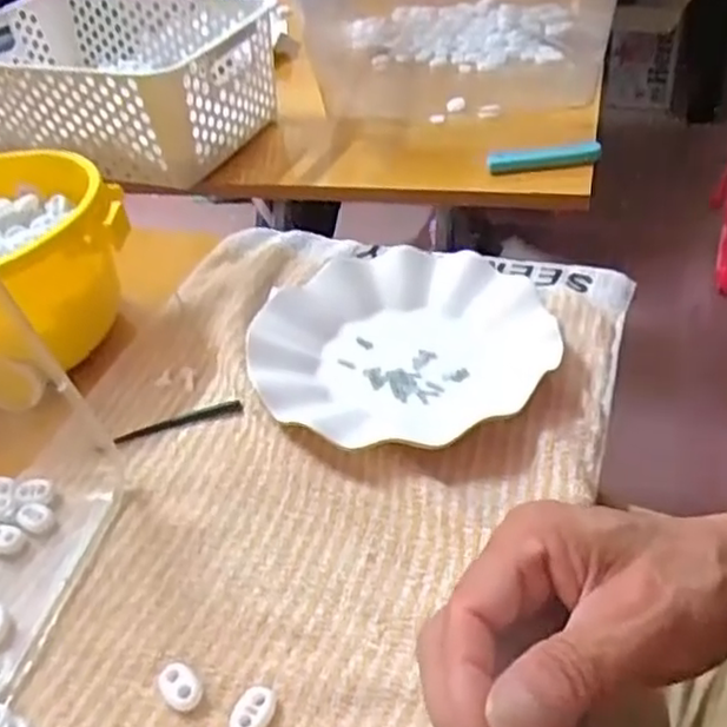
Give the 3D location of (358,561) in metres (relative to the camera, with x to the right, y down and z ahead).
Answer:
(-0.002, 0.097, 0.389)

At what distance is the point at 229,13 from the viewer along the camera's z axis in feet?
2.590

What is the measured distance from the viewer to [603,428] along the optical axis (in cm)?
44.8

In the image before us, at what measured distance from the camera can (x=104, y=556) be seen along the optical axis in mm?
408

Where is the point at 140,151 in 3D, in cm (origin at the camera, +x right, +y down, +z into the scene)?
(-19.5, -18.6, 70.4)

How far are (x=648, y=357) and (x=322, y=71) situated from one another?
63.0 centimetres

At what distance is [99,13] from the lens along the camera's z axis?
85.4 centimetres

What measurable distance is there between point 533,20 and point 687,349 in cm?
54.4

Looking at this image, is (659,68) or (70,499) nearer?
(70,499)

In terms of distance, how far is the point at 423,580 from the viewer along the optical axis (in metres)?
0.380

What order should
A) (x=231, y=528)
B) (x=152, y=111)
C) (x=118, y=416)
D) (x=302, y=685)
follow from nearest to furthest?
(x=302, y=685), (x=231, y=528), (x=118, y=416), (x=152, y=111)

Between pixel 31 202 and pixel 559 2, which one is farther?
pixel 559 2

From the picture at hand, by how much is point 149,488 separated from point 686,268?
1.530 m

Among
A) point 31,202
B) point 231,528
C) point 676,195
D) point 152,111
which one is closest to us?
point 231,528

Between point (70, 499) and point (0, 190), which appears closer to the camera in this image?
point (70, 499)

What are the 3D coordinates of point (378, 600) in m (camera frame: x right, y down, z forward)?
(0.007, 0.110, 0.371)

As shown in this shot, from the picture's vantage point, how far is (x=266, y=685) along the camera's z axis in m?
0.348

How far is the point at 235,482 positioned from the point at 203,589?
0.068 meters

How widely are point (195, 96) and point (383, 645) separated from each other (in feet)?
1.645

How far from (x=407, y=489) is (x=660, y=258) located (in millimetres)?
1464

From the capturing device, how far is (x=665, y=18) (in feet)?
5.916

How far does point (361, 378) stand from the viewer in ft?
1.605

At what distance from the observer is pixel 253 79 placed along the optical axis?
0.755 m
